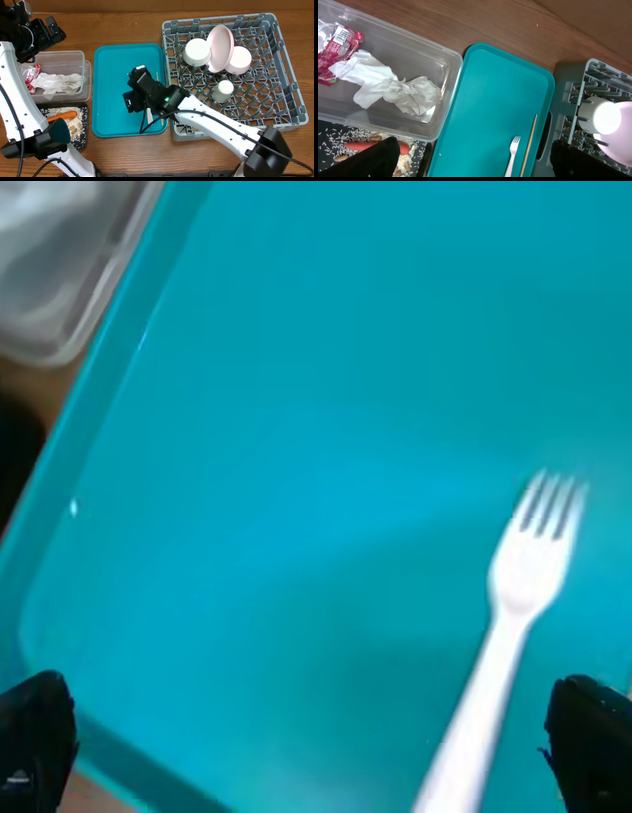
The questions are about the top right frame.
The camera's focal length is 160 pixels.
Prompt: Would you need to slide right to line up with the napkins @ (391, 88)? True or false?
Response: False

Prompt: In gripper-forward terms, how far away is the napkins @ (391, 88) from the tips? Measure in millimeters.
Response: 233

